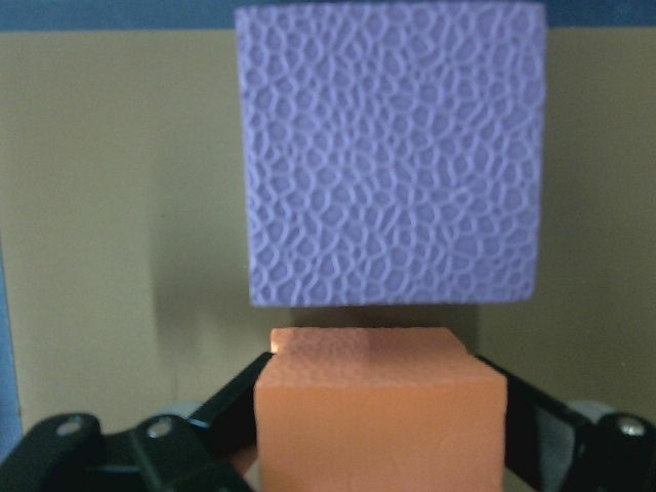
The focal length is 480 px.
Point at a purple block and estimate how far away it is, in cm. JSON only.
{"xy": [393, 115], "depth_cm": 9.4}
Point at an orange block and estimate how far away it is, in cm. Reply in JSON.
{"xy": [365, 409], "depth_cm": 11.0}
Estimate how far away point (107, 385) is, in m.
0.17
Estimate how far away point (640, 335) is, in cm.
16.7
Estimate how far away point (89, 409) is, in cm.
16.6
